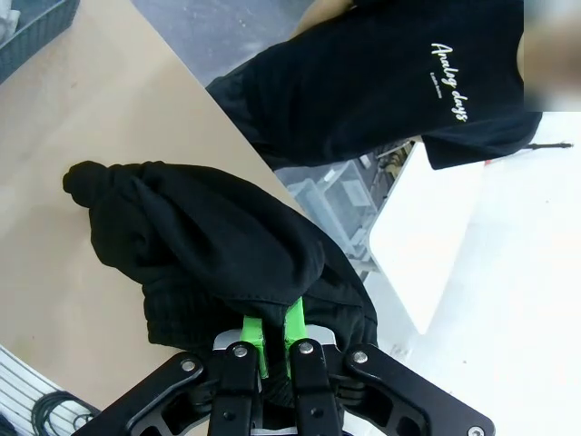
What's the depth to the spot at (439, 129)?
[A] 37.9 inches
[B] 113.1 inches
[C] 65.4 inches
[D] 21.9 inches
[D] 21.9 inches
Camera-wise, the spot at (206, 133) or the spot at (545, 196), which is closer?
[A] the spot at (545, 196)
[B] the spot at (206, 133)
[B] the spot at (206, 133)
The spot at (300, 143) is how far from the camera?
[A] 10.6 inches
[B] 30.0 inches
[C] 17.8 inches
[B] 30.0 inches
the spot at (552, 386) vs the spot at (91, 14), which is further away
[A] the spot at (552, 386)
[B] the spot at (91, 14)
[A] the spot at (552, 386)
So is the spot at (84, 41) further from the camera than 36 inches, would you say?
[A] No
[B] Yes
[A] No
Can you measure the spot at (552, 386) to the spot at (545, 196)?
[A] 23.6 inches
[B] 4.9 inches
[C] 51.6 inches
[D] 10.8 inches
[C] 51.6 inches
